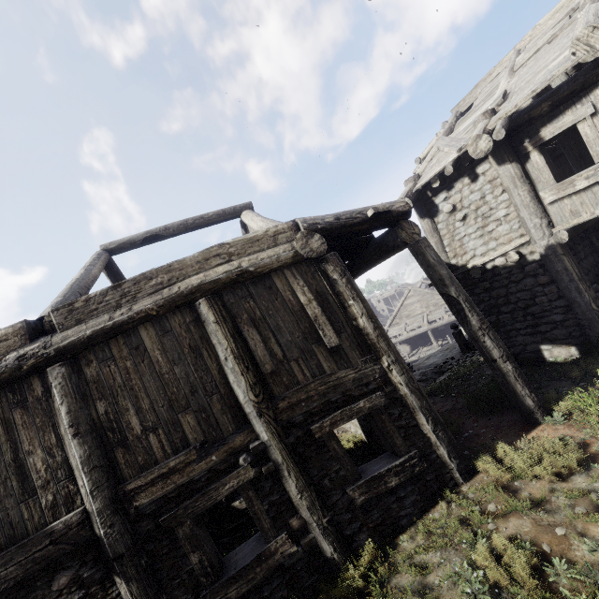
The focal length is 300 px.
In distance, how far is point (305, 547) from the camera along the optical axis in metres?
4.47

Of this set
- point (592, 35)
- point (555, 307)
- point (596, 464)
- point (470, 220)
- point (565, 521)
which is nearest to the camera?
point (565, 521)

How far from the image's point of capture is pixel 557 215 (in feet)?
23.3

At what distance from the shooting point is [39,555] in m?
3.94

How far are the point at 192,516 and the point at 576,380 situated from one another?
8.00 metres

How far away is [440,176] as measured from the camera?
28.7 feet

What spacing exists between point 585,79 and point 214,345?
350 inches

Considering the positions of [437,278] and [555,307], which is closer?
[437,278]

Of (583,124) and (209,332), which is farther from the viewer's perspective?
(583,124)

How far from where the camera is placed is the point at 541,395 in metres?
6.47

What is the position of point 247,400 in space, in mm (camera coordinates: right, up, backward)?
(-833, -1613, -4801)

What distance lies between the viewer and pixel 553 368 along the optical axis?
284 inches

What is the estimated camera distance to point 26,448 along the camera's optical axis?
4230 mm

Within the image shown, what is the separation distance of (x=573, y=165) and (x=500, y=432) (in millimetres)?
9653

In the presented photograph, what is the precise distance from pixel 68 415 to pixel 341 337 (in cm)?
433

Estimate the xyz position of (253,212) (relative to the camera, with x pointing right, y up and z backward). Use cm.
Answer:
(-146, 273, -944)

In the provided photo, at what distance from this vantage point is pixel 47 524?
161 inches

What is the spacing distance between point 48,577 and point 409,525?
5.16 meters

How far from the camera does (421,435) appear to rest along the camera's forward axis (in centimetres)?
525

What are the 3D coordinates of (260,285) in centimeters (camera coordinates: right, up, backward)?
(-70, 24, -538)

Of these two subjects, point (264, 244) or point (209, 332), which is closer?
point (209, 332)

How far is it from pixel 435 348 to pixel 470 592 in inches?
1091

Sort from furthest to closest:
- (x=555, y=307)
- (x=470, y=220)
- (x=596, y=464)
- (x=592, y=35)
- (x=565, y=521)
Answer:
1. (x=470, y=220)
2. (x=555, y=307)
3. (x=592, y=35)
4. (x=596, y=464)
5. (x=565, y=521)
